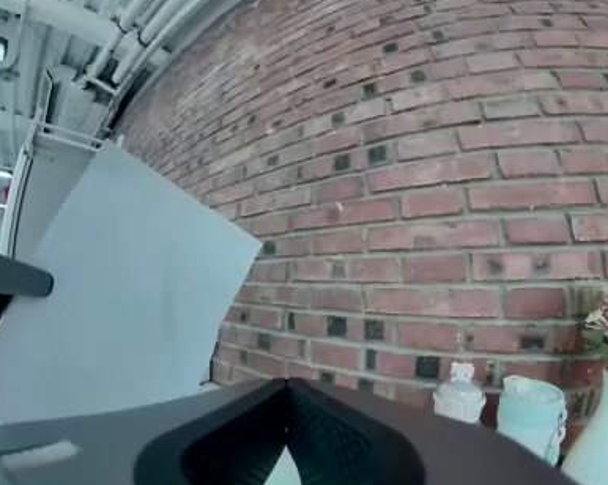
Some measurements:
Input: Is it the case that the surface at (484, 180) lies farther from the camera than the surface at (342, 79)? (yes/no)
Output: no
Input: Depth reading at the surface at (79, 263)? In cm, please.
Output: 15.1
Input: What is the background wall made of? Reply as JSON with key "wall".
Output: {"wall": "brick"}
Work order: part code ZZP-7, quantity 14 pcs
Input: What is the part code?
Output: ZZP-7
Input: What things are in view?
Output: A brick wall, a large pale panel, ceiling pipes, a dark gripper, a bear-topped container, a pale blue cup-like container and a white vase with flowers.
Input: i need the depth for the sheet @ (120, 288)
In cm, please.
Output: 16.0
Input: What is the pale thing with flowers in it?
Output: A white vase
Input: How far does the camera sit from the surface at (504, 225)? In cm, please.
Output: 32.8
